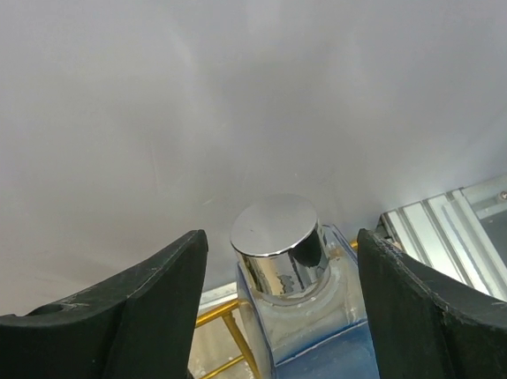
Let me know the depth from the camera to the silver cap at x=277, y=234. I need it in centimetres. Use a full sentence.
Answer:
Looking through the camera, the silver cap at x=277, y=234 is about 13.2 centimetres away.
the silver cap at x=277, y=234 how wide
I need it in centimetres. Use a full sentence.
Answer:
The width across the silver cap at x=277, y=234 works out to 3.0 centimetres.
